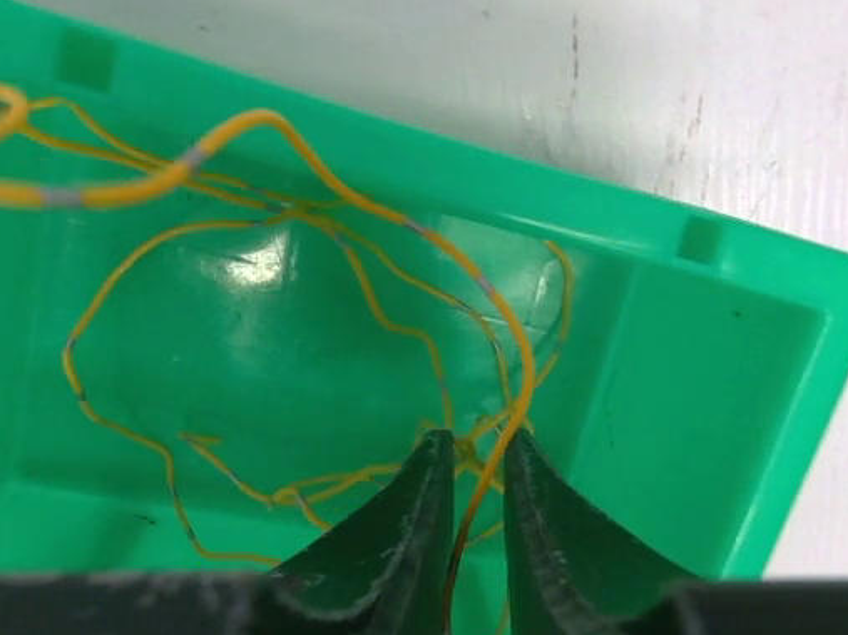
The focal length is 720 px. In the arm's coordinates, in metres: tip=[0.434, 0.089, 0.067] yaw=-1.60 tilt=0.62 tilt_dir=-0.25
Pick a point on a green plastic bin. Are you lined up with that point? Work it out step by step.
Green plastic bin: at (238, 348)
Spot straight below the gripper: (452, 373)
Error right in the picture ~ -0.055 m
Error up in the picture ~ 0.009 m
Picture right, in the arm's axes = (cos(yaw), sin(yaw)) = (cos(-1.60), sin(-1.60)) = (-0.029, -1.000)
Picture up, in the arm's axes = (-sin(yaw), cos(yaw)) = (1.000, -0.029)
Move = error right * picture right + error up * picture up = -0.055 * (-0.029, -1.000) + 0.009 * (1.000, -0.029) = (0.011, 0.055) m
New position = tip + move = (0.434, 0.089) + (0.011, 0.055) = (0.445, 0.144) m
Length of the move = sqrt(0.011**2 + 0.055**2) = 0.056 m
Lined up (within 0.02 m)? 0.056 >= 0.02, so no
